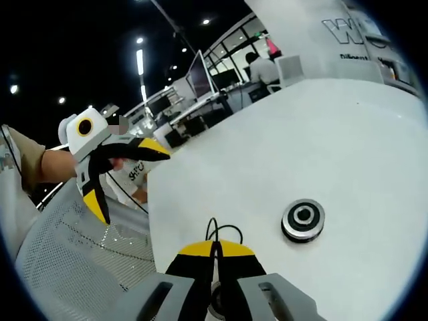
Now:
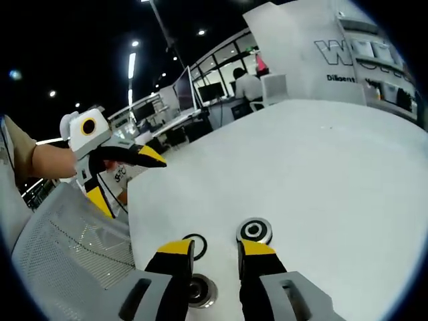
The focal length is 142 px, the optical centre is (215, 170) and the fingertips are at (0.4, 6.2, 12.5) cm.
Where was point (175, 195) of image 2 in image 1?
[198, 184]
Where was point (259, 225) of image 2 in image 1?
[311, 209]
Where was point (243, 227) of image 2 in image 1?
[291, 211]
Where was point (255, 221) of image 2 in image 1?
[305, 204]
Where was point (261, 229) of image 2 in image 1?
[314, 214]
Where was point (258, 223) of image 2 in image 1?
[309, 206]
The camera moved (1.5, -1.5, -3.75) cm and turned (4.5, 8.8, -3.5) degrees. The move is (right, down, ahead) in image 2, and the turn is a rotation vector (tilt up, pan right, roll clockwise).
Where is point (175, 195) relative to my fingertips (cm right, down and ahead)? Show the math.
Match in image 1: (198, 184)
Lens distortion: small
Corrected for the turn = (198, 184) rotated by (-4.5, -8.8, 3.5) degrees = (174, 194)
Parallax in x = 174 - 175 = -1 px, too small to triangulate
Estimated depth ≈ 29.6 cm
Right of the camera ≈ -8.7 cm
Down from the camera ≈ 5.5 cm
Offset = (right, down, depth) - fingertips = (-8.7, 5.5, 29.6) - (0.4, 6.2, 12.5) = (-9.1, -0.7, 17.1) cm
Between the fingers? no
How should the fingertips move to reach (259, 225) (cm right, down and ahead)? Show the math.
Match in image 1: (311, 209)
Lens distortion: too large to triangulate
Estimated depth ≈ 14.9 cm
Right of the camera ≈ 5.1 cm
Down from the camera ≈ 6.4 cm
Offset = (right, down, depth) - fingertips = (5.1, 6.4, 14.9) - (0.4, 6.2, 12.5) = (4.7, 0.2, 2.4) cm
Between the fingers? no
